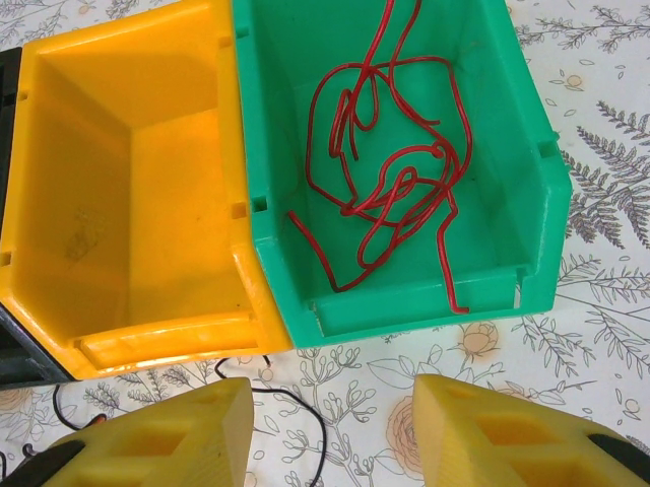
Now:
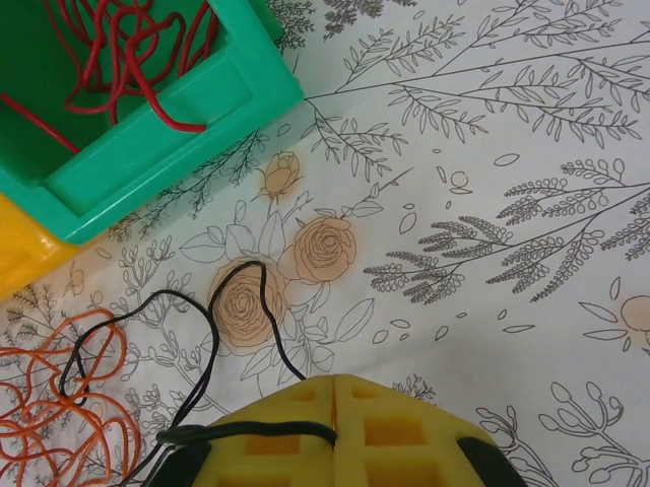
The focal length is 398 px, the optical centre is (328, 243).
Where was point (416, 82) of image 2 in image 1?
[612, 313]
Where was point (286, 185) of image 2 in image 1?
[483, 349]
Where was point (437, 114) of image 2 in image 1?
[624, 346]
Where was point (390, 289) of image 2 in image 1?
hidden
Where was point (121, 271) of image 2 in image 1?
[298, 360]
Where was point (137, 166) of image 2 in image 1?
[395, 317]
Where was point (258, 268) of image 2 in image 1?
hidden
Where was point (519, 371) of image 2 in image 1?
out of view
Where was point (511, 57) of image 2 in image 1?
out of view
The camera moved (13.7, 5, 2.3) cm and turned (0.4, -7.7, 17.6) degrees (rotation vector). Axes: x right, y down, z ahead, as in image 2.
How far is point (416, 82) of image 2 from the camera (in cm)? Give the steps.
In image 1: (612, 313)
Lens distortion: small
Corrected for the turn = (612, 313) rotated by (-0.4, 7.7, -17.6) degrees = (711, 216)
Shift in x = 711 - 416 = 295 px
Pixels from centre = 711 - 328 = 383 px
Depth = (focal length * move right - pixels from centre * move ahead) / shift = (398 * 13.7 - 383 * 2.3) / 295 = (5452.6 - 880.9) / 295 = 4571.7 / 295 = 15.5 cm
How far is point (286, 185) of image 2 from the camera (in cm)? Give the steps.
In image 1: (483, 349)
Lens distortion: small
Corrected for the turn = (483, 349) rotated by (-0.4, 7.7, -17.6) degrees = (576, 295)
Shift in x = 576 - 286 = 290 px
Pixels from centre = 576 - 328 = 248 px
Depth = (focal length * move right - pixels from centre * move ahead) / shift = (398 * 13.7 - 248 * 2.3) / 290 = (5452.6 - 570.4) / 290 = 4882.2 / 290 = 16.8 cm
